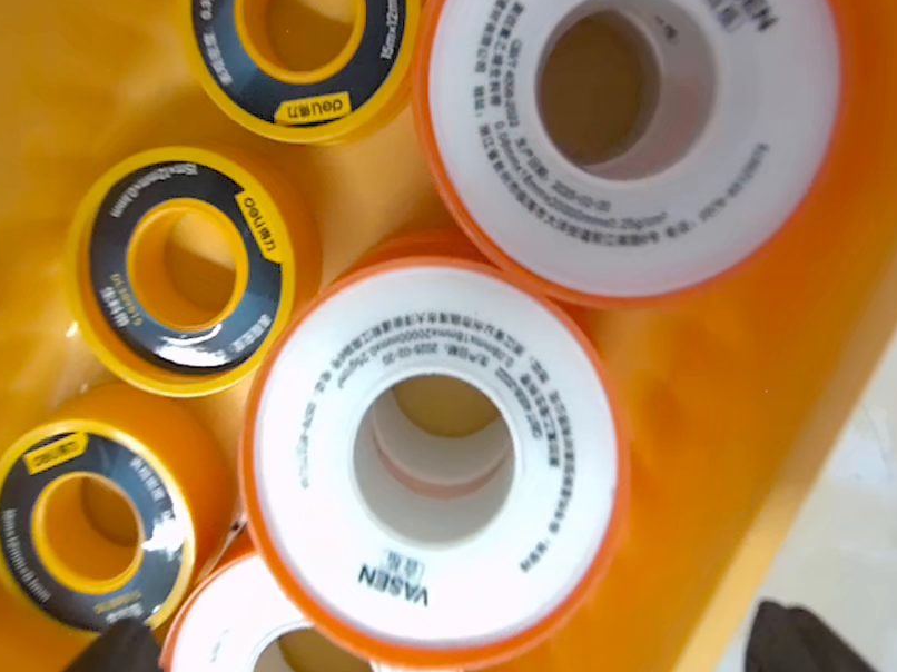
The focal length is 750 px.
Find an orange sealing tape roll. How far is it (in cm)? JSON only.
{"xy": [109, 492], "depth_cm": 18.6}
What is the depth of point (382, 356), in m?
0.141
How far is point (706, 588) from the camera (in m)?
0.131
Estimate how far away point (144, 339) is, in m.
0.178
